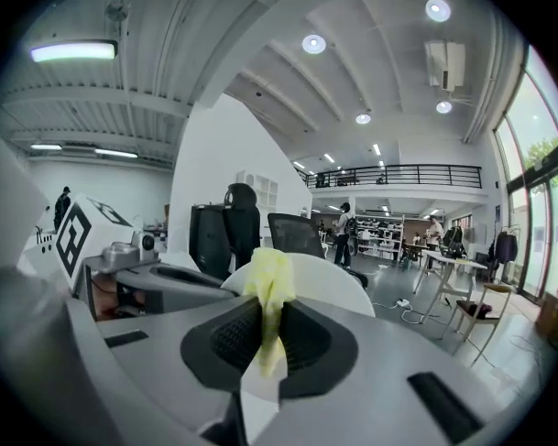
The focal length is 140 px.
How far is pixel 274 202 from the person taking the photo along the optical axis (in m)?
3.169

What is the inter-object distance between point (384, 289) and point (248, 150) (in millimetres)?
3497

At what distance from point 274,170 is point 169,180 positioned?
3.167 m

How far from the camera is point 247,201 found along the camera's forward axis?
841mm

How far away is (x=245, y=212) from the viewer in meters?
0.835

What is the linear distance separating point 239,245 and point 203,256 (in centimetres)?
63.1

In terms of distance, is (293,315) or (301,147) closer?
(293,315)

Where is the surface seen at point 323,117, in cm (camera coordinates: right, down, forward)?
(180.5, -419.9, 462.2)

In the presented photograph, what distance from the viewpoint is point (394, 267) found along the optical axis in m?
3.010

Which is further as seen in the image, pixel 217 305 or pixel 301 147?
pixel 301 147

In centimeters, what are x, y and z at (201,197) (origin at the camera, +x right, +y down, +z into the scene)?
(-105.5, -35.3, 170.9)

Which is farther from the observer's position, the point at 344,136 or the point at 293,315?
the point at 344,136

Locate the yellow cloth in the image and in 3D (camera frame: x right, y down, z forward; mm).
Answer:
(269, 266), at (-7, 35, 106)

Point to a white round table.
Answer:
(330, 280)

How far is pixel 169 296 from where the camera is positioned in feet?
0.244

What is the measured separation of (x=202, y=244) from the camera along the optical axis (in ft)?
4.406

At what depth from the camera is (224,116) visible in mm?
2067

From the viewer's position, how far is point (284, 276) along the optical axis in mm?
102

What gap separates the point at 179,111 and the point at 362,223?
5859mm
